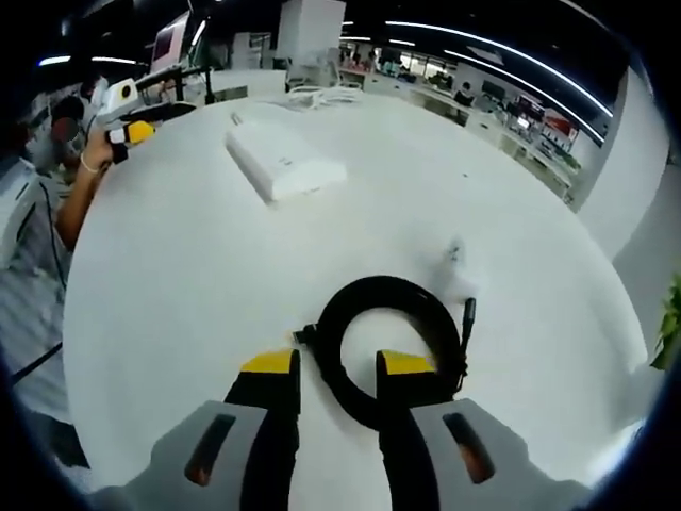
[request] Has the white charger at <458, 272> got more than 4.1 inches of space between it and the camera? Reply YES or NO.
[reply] YES
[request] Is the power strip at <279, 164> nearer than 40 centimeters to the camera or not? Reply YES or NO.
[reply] YES
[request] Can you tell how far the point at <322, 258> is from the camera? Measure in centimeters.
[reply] Its depth is about 19.6 centimeters.
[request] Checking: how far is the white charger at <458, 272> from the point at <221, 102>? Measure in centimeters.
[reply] Around 86.3 centimeters, point to point.
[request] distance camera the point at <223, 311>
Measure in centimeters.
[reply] Maybe 14.7 centimeters.
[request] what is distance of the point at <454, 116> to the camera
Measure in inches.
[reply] Around 94.4 inches.
